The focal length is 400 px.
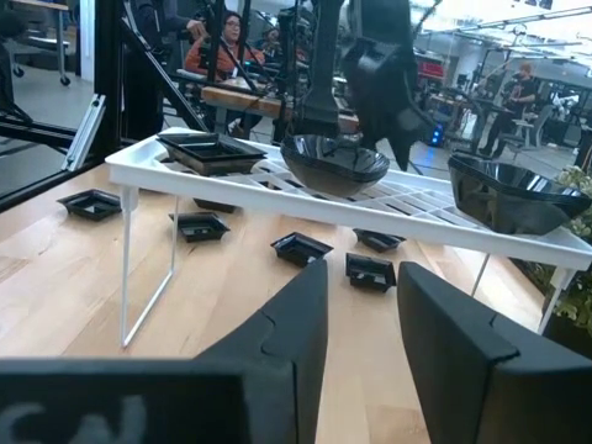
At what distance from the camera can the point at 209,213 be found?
540 mm

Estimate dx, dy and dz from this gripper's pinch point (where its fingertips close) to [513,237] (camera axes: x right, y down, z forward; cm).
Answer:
(12.8, -0.9, 15.1)

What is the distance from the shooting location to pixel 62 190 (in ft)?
1.819

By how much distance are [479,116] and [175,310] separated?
13.599 feet

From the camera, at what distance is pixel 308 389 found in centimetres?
7.3

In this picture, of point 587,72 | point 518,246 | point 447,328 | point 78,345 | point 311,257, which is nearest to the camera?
point 447,328

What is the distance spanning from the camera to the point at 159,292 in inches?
14.56

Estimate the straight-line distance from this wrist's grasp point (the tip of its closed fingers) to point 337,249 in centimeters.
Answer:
42.2

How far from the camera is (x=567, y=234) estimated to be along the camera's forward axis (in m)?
0.278

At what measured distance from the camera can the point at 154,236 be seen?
0.479 m

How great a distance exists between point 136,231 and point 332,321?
0.258m

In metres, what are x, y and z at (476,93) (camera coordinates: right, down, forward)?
(1.765, -1.260, 3.782)

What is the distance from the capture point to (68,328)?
313mm

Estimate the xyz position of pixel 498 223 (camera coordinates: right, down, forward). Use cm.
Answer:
(14.2, 0.1, 26.9)

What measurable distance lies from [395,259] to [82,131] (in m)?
0.463

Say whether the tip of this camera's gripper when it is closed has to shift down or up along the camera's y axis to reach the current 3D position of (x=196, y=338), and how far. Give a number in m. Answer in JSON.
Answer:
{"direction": "down", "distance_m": 0.075}

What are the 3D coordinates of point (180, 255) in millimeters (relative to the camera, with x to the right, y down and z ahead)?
(-124, 37, 443)

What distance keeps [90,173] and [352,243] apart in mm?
409

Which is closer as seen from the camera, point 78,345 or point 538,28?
point 78,345

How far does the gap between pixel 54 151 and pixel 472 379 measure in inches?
28.08

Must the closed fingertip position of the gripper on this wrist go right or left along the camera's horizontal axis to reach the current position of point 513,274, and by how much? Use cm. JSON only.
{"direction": "right", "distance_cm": 29.0}

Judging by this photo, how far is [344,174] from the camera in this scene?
0.864ft

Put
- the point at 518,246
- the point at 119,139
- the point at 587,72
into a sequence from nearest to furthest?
the point at 518,246 < the point at 119,139 < the point at 587,72

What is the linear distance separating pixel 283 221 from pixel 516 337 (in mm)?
526

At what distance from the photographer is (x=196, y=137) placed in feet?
1.027

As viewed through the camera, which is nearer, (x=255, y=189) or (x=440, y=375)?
(x=440, y=375)

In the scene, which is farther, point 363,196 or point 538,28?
point 538,28
